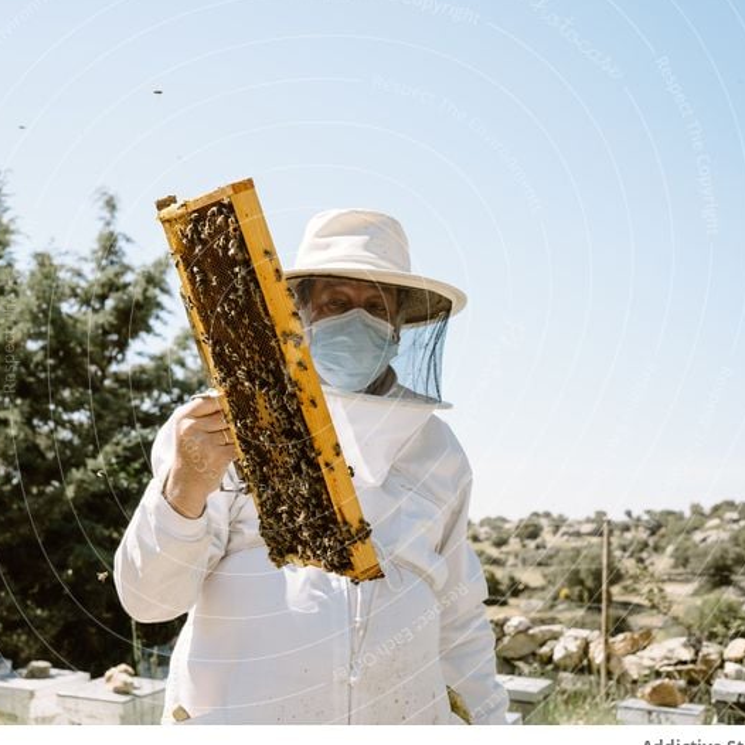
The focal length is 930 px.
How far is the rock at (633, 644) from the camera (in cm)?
521.5
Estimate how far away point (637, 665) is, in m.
4.980
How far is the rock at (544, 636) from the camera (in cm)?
572.7
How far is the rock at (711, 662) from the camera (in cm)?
496.9
